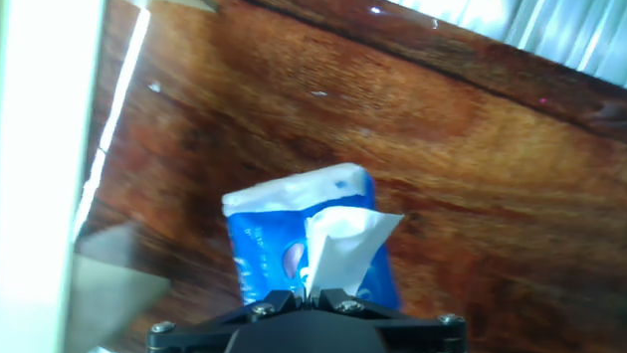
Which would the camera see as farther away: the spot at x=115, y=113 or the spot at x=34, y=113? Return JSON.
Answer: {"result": "spot at x=115, y=113"}
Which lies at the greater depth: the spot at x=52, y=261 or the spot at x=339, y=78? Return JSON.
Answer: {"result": "spot at x=339, y=78"}
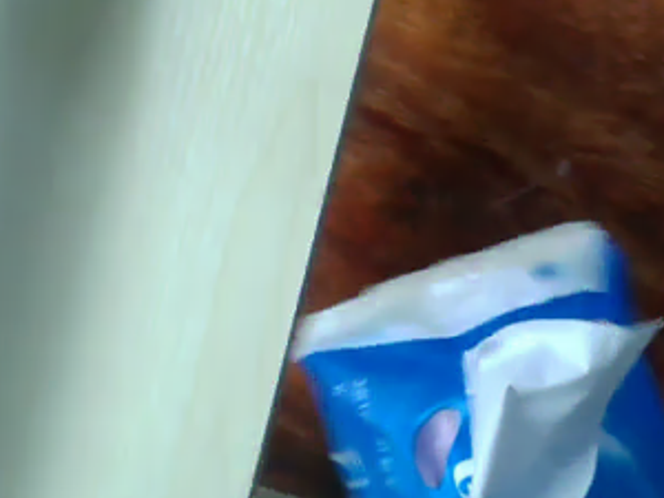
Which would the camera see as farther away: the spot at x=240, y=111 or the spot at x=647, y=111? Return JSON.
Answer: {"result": "spot at x=647, y=111"}
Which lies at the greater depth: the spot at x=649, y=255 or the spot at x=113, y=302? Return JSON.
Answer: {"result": "spot at x=649, y=255"}
